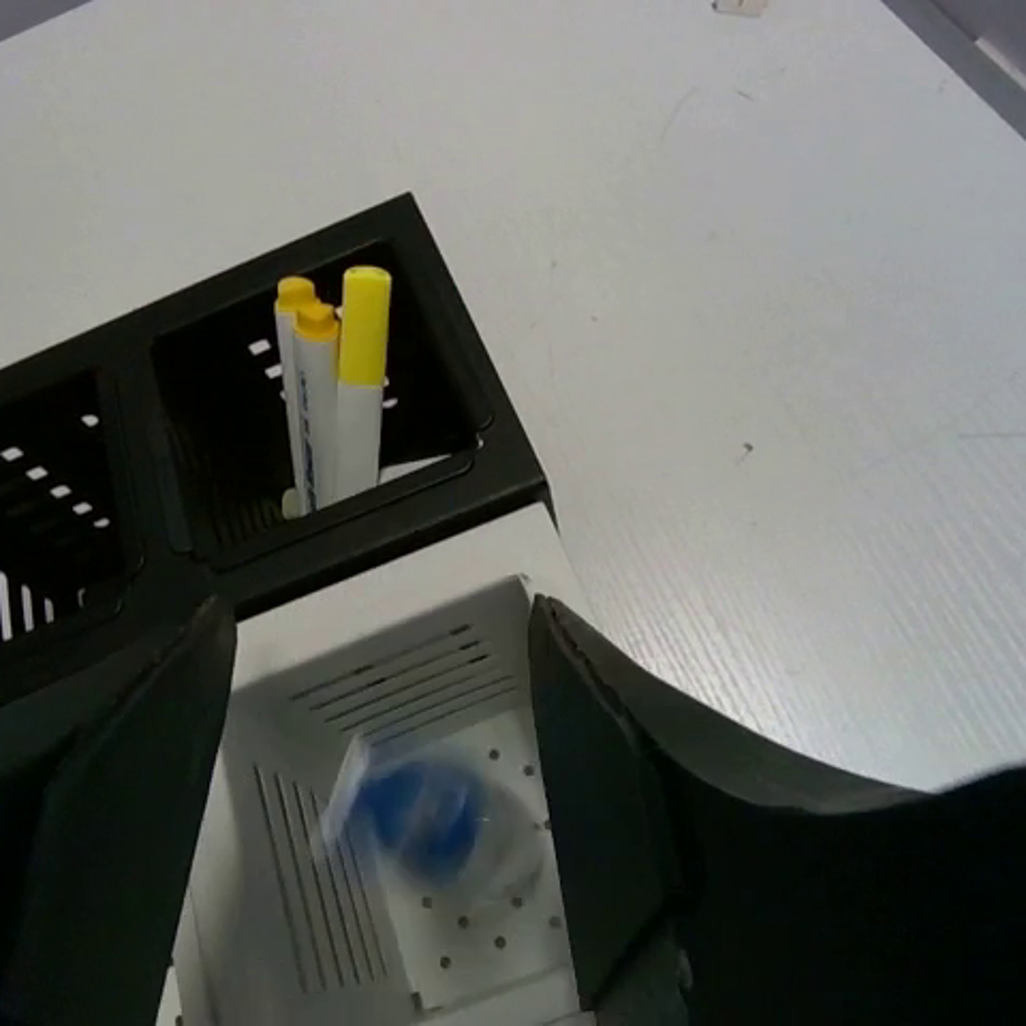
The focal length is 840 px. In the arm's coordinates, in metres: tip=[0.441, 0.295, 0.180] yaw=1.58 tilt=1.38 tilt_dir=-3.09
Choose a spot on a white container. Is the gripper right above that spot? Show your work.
White container: at (407, 653)
Spot straight below the gripper: (488, 775)
Gap right in the image ~ -0.005 m
Gap up in the image ~ 0.010 m
Image right, in the arm's axes = (cos(yaw), sin(yaw)) = (cos(1.58), sin(1.58)) = (-0.009, 1.000)
Image up, in the arm's axes = (-sin(yaw), cos(yaw)) = (-1.000, -0.009)
Move = gap right * image right + gap up * image up = -0.005 * (-0.009, 1.000) + 0.010 * (-1.000, -0.009) = (-0.010, -0.005) m
Goal = tip + move = (0.441, 0.295) + (-0.010, -0.005) = (0.431, 0.290) m
Distance to move = sqrt((-0.010)**2 + (-0.005)**2) = 0.011 m
Lined up (within 0.02 m)? 0.011 < 0.02, so yes
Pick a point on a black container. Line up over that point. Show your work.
Black container: at (52, 511)
Spot straight below the gripper: (488, 775)
Gap right in the image ~ -0.141 m
Gap up in the image ~ 0.083 m
Image right, in the arm's axes = (cos(yaw), sin(yaw)) = (cos(1.58), sin(1.58)) = (-0.009, 1.000)
Image up, in the arm's axes = (-sin(yaw), cos(yaw)) = (-1.000, -0.009)
Move = gap right * image right + gap up * image up = -0.141 * (-0.009, 1.000) + 0.083 * (-1.000, -0.009) = (-0.082, -0.142) m
Goal = tip + move = (0.441, 0.295) + (-0.082, -0.142) = (0.359, 0.153) m
Distance to move = sqrt((-0.082)**2 + (-0.142)**2) = 0.164 m
Lined up to begin with (within 0.02 m)? 0.164 >= 0.02, so no
